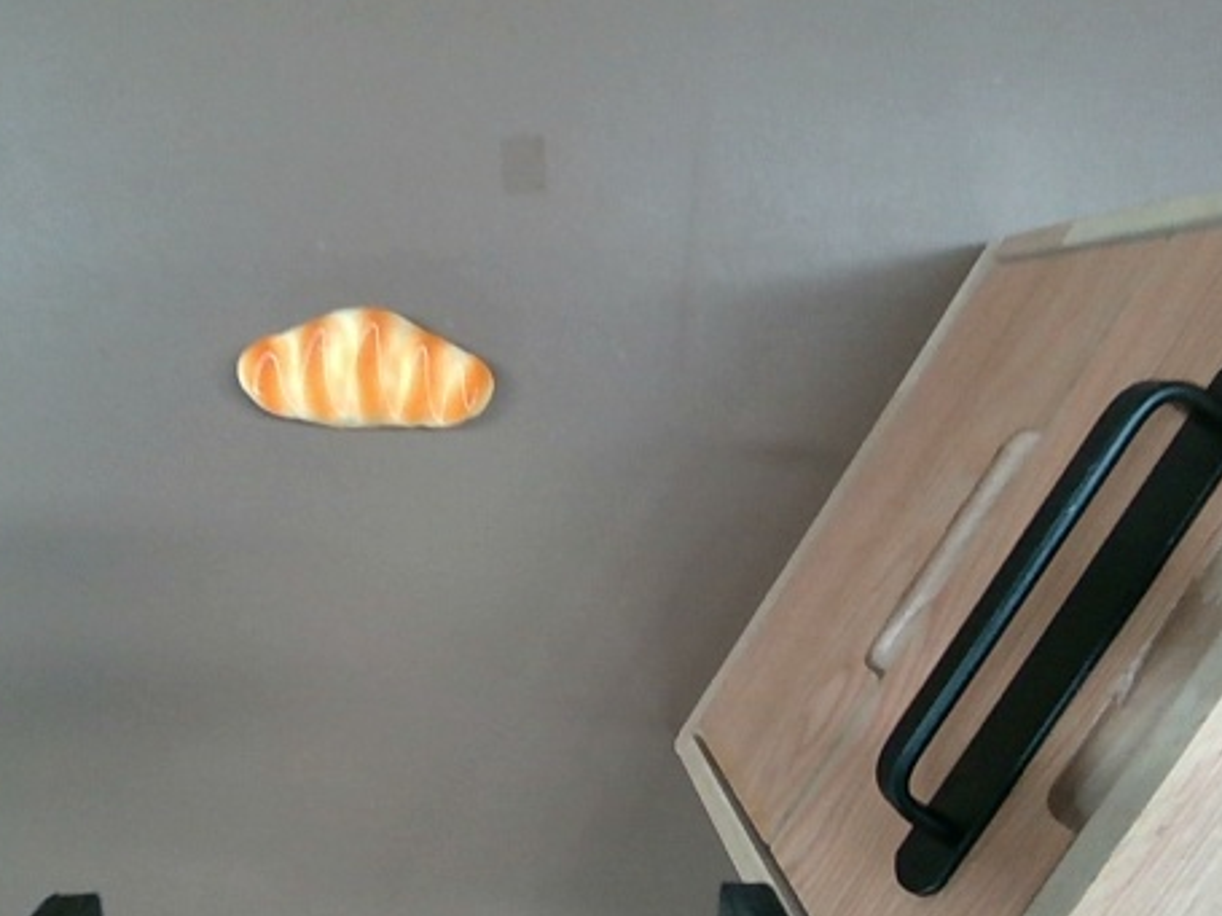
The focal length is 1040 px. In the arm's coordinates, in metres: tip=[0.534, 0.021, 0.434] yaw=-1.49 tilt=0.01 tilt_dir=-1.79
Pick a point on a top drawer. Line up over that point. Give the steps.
Top drawer: at (957, 667)
Spot straight below the gripper: (448, 488)
Offset right in the picture ≈ 0.170 m
Offset up in the picture ≈ -0.027 m
Picture right, in the arm's axes = (cos(yaw), sin(yaw)) = (cos(-1.49), sin(-1.49)) = (0.081, -0.997)
Picture up, in the arm's axes = (-sin(yaw), cos(yaw)) = (0.997, 0.081)
Move = offset right * picture right + offset up * picture up = 0.170 * (0.081, -0.997) + (-0.027) * (0.997, 0.081) = (-0.013, -0.172) m
Target = tip + move = (0.534, 0.021) + (-0.013, -0.172) = (0.521, -0.151) m
Distance to move = sqrt((-0.013)^2 + (-0.172)^2) = 0.172 m
Lined up before moving (within 0.02 m)? 0.172 >= 0.02, so no
